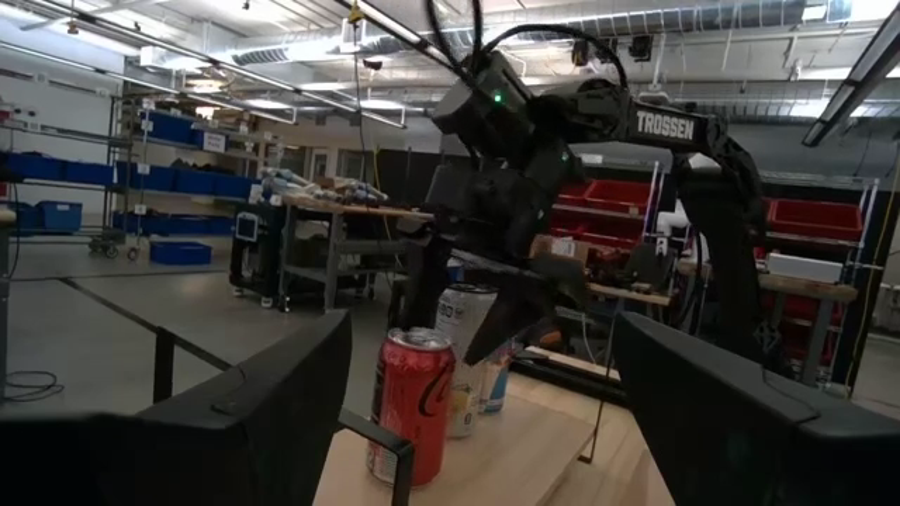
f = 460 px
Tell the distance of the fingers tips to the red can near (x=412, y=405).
approximately 27.0 cm

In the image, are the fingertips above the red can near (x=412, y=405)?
yes

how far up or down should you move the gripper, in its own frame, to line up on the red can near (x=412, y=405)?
down by 17.6 cm

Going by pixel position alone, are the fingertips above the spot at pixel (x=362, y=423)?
yes

